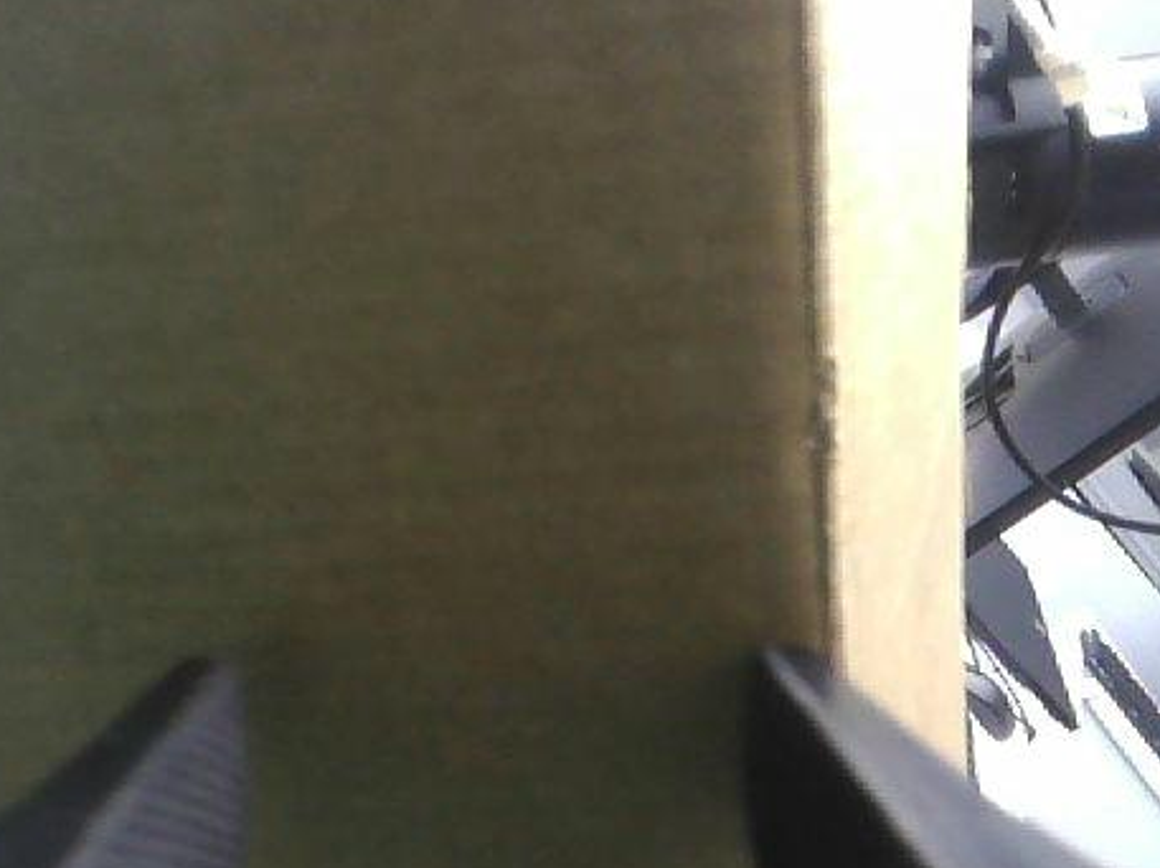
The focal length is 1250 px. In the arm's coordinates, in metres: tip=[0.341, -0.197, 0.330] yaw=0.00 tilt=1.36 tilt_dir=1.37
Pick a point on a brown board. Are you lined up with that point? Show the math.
Brown board: pixel (316, 249)
Spot straight below the gripper: (487, 752)
Gap right in the picture ≈ -0.040 m
Gap up in the picture ≈ 0.020 m
Picture right, in the arm's axes = (cos(yaw), sin(yaw)) = (cos(0.00), sin(0.00)) = (1.000, 0.000)
Picture up, in the arm's axes = (-sin(yaw), cos(yaw)) = (0.000, 1.000)
Move = gap right * picture right + gap up * picture up = -0.040 * (1.000, 0.000) + 0.020 * (0.000, 1.000) = (-0.040, 0.020) m
Target = tip + move = (0.341, -0.197) + (-0.040, 0.020) = (0.301, -0.177) m
Length of the move = sqrt((-0.040)^2 + 0.020^2) = 0.045 m
Lined up (within 0.02 m)? 0.045 >= 0.02, so no
